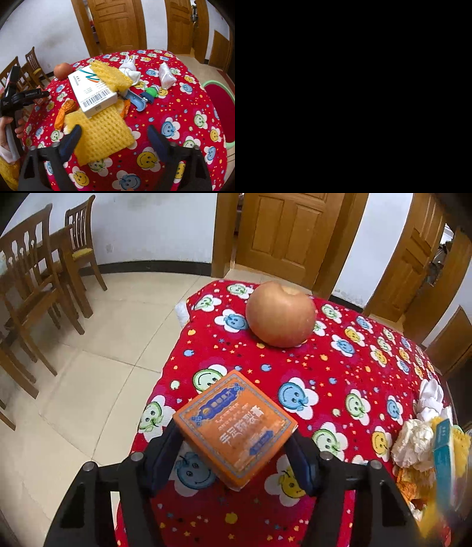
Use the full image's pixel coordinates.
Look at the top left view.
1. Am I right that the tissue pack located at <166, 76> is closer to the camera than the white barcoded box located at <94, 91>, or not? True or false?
false
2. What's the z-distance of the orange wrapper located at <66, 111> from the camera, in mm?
I'd estimate 147mm.
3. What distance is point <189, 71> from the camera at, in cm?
Roughly 20.3cm from the viewpoint.
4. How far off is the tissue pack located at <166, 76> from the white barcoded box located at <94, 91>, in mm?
I'd say 145mm.
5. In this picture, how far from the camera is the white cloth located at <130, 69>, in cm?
It's 19.2cm away.
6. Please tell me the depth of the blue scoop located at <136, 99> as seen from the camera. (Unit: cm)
16.4cm from the camera.
